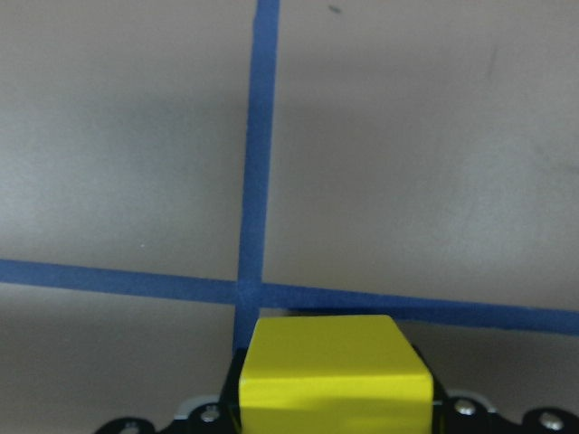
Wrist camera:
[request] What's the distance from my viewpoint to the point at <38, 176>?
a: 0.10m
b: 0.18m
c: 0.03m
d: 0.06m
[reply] b: 0.18m
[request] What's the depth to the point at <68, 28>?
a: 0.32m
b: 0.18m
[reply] b: 0.18m
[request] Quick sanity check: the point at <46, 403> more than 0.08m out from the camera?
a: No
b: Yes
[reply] b: Yes
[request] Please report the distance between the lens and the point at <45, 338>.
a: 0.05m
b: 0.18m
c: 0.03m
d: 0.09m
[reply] b: 0.18m
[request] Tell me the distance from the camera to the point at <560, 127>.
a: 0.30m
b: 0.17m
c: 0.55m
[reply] b: 0.17m
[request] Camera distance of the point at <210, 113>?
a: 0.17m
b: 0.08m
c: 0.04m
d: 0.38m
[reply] a: 0.17m
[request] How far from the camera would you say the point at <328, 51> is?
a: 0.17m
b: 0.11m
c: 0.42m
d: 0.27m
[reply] a: 0.17m
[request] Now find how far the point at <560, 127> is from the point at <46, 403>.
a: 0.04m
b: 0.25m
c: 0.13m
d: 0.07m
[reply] b: 0.25m
